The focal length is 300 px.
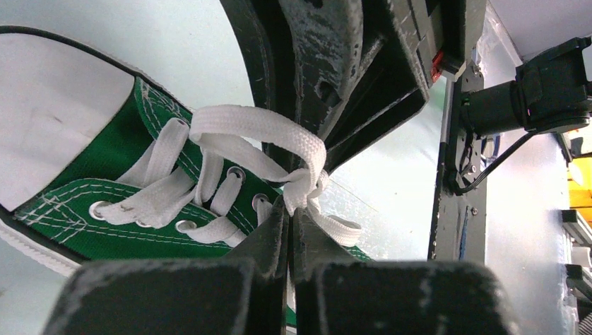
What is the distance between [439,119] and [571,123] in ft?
0.43

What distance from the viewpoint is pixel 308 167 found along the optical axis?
0.11 m

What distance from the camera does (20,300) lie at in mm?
132

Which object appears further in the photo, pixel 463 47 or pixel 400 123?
pixel 400 123

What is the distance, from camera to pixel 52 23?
15.3 cm

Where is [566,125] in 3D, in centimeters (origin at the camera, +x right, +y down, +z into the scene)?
(28.9, -4.5, 32.1)

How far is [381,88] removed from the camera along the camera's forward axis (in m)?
0.12

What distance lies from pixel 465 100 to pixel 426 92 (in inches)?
13.39

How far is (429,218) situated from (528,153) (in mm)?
408

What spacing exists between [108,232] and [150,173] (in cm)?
3.1

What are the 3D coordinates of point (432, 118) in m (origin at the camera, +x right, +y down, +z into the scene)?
(0.172, -0.062, 0.380)

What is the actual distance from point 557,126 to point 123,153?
413mm

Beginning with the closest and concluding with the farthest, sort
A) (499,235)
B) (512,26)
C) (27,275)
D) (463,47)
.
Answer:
(463,47)
(27,275)
(499,235)
(512,26)

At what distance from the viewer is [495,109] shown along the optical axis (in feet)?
1.24

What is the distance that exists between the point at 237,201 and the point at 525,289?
0.55 m

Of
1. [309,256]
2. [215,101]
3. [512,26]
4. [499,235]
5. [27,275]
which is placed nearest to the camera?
[309,256]

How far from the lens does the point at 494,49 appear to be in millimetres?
552

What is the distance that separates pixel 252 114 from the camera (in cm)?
10.2

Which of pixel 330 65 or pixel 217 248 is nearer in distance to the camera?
pixel 330 65

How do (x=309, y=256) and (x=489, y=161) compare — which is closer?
(x=309, y=256)

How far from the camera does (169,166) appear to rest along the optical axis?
0.13 m

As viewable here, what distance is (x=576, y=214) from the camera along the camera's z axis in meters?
0.66

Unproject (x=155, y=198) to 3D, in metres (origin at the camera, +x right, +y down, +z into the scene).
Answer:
(-0.057, 0.013, 0.122)
